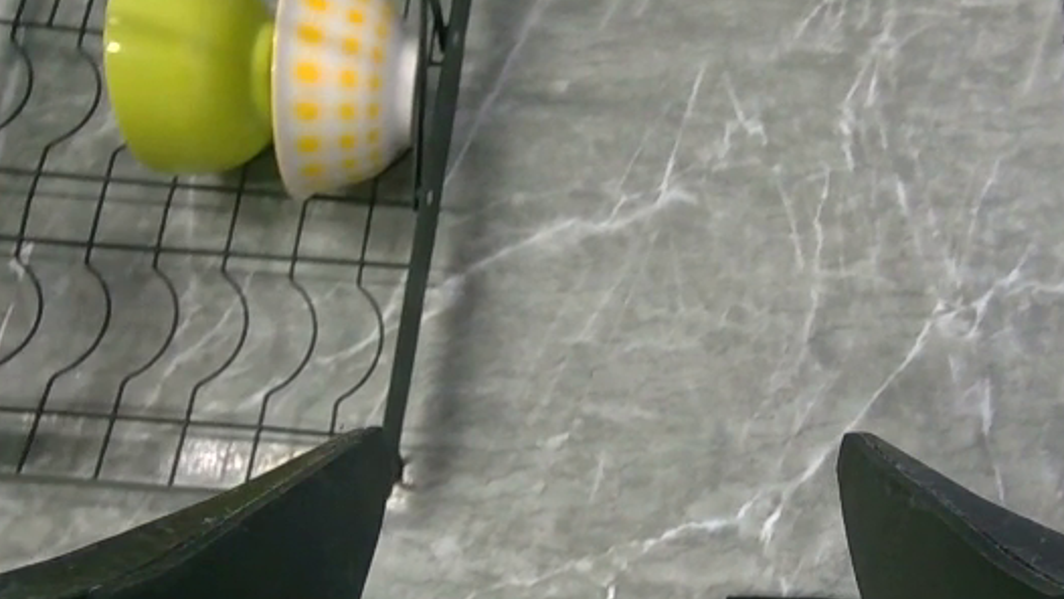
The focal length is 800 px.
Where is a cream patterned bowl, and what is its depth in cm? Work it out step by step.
Location: (344, 69)
Edge pixels: (271, 72), (412, 83)
Apparent size = √((412 - 271)² + (83 - 72)²) = 141 px
Physical size ≈ 6.3 cm
Depth = focal length × physical size / apparent size = 800 × 6.3 / 141 = 35.7 cm
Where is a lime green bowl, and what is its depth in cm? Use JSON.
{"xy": [187, 29], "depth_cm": 35.5}
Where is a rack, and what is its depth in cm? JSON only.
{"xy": [183, 328], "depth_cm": 42.5}
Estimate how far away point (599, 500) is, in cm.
42.1
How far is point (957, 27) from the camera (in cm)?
52.2
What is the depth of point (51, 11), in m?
0.46
